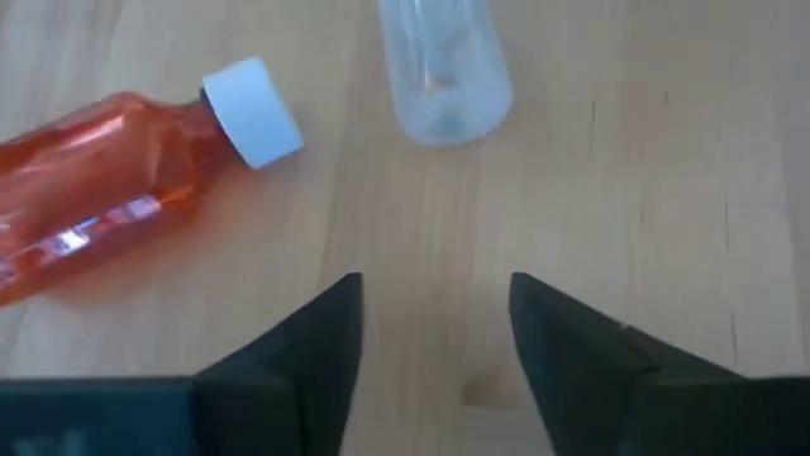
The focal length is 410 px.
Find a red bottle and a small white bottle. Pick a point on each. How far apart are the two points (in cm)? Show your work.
Red bottle: at (108, 175), depth ≈ 11.0 cm
Small white bottle: at (451, 86), depth ≈ 11.8 cm
Difference across the image ≈ 9.7 cm
Depth difference = 11.8 − 11.0 = 0.8 cm
Total distance = √(difference across the image² + depth difference²) = √(9.7² + 0.8²) = 9.7 cm
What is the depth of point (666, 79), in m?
0.14
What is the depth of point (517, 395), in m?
0.11
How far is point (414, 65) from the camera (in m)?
0.12
